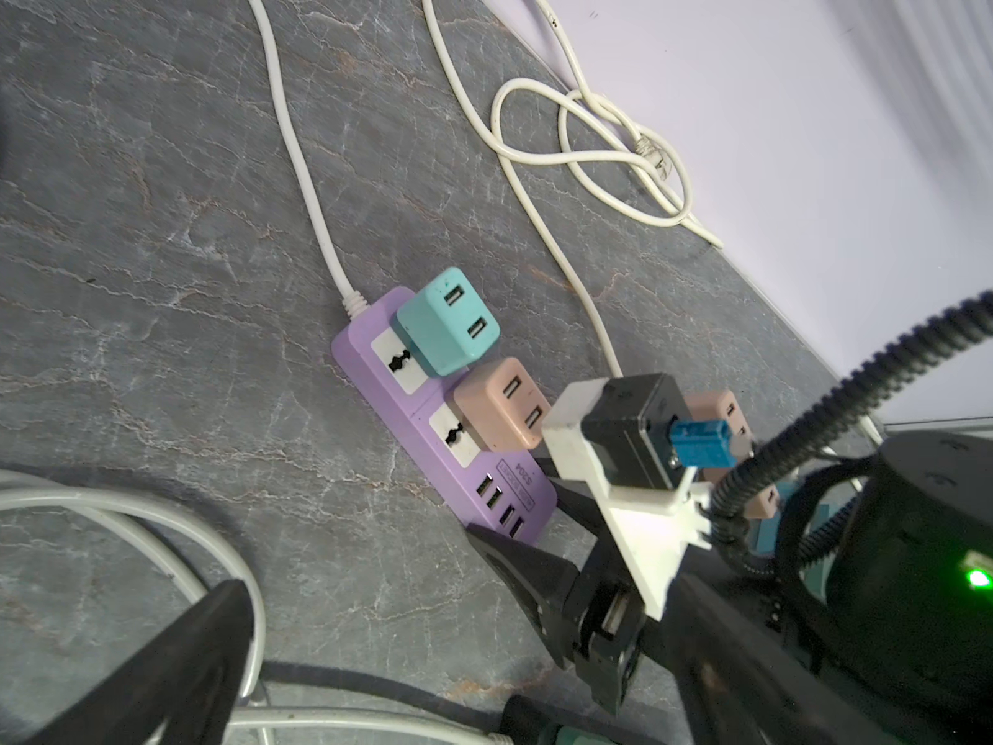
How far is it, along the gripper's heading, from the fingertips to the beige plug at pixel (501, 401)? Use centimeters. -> Close to 11.0 cm.
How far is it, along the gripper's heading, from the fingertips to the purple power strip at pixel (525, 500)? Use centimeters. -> Close to 12.9 cm.
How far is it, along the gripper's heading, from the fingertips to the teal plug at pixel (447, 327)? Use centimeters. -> Close to 12.0 cm.
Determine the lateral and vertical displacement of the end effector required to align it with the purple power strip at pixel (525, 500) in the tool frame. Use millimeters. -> The in-plane displacement from the gripper axis to the purple power strip at pixel (525, 500) amounts to 49 mm right and 92 mm down.
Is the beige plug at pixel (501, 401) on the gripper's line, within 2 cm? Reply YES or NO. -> NO.
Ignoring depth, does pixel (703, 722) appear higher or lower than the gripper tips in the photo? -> In the photo, pixel (703, 722) appears lower than the gripper tips.
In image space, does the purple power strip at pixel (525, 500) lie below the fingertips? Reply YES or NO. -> NO.
